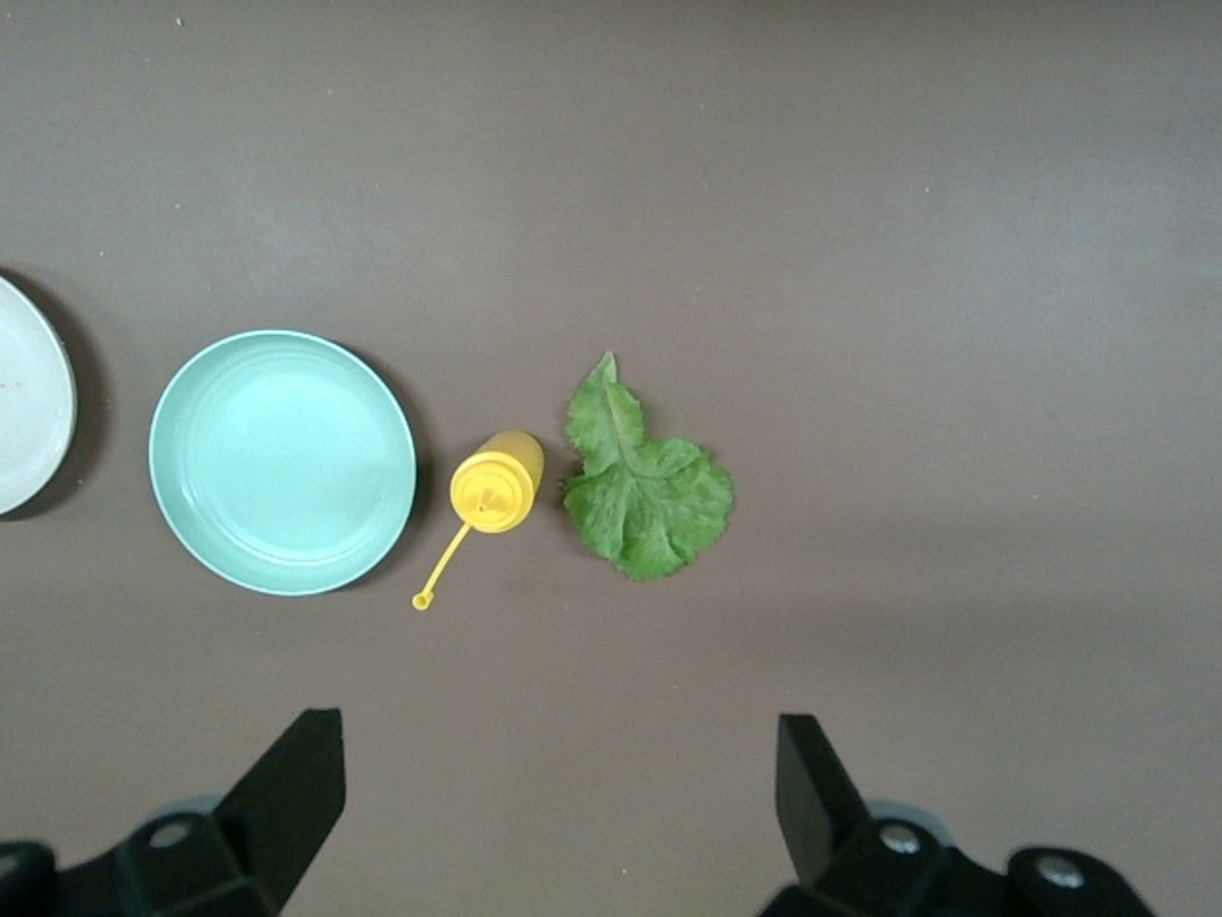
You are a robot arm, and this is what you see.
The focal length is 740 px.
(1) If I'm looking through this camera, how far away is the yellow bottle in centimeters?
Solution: 41.0
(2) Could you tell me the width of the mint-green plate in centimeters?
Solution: 19.7
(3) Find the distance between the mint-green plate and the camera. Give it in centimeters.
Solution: 56.1
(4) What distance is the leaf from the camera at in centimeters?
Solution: 55.4
